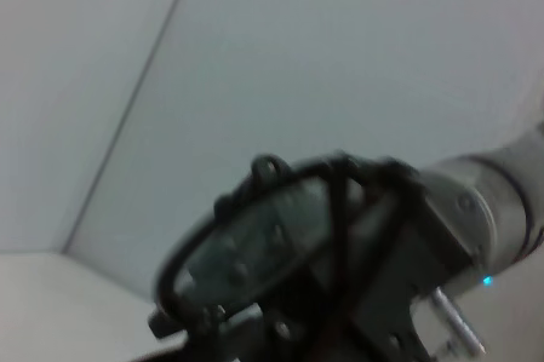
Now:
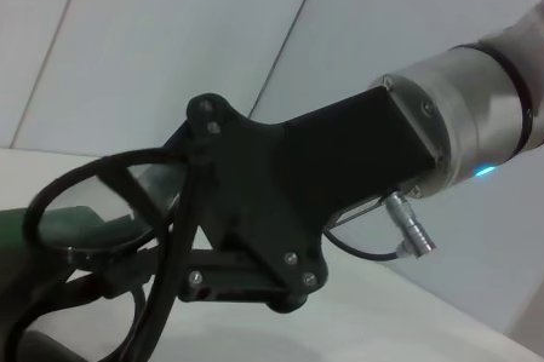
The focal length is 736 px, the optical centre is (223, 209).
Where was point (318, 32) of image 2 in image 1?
[159, 106]
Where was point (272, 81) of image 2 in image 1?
[113, 157]
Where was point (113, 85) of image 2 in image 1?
out of view
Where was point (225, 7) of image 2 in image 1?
[58, 84]
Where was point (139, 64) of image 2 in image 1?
out of view
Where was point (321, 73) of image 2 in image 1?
[165, 149]
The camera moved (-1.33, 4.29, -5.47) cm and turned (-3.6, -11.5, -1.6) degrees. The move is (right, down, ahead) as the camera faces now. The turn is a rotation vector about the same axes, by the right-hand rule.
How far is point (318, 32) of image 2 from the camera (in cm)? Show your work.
Same point in image 1: (159, 106)
Lens distortion: small
With the camera's turn undone = (159, 106) rotated by (3.6, 11.5, 1.6) degrees = (311, 58)
Parallax in y = 58 - 32 = 26 px
Pixels from centre = 58 - 209 = -151 px
Depth = (focal length * move down - pixels from centre * move ahead) / parallax = (736 * 4.29 - (-151) * (-5.47)) / 26 = (3157.44 - 825.97) / 26 = 2331.47 / 26 = 89.7 cm
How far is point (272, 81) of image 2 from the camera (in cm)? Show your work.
Same point in image 1: (113, 157)
Lens distortion: small
With the camera's turn undone = (113, 157) rotated by (3.6, 11.5, 1.6) degrees = (264, 110)
Parallax in y = 110 - 81 = 29 px
Pixels from centre = 110 - 209 = -99 px
Depth = (focal length * move down - pixels from centre * move ahead) / parallax = (736 * 4.29 - (-99) * (-5.47)) / 29 = (3157.44 - 541.53) / 29 = 2615.91 / 29 = 90.2 cm
